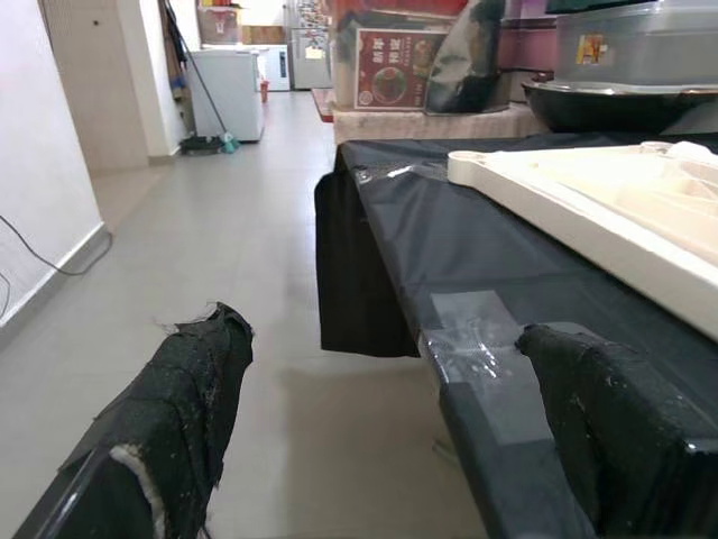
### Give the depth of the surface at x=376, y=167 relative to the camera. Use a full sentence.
From the viewpoint of this photo, the surface at x=376, y=167 is 69.7cm away.

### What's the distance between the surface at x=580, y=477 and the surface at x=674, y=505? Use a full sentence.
The surface at x=674, y=505 lies at a distance from the surface at x=580, y=477 of about 1.9cm.

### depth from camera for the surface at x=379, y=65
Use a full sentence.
In this image, the depth of the surface at x=379, y=65 is roughly 114.5cm.

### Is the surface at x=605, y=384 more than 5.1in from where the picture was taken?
no

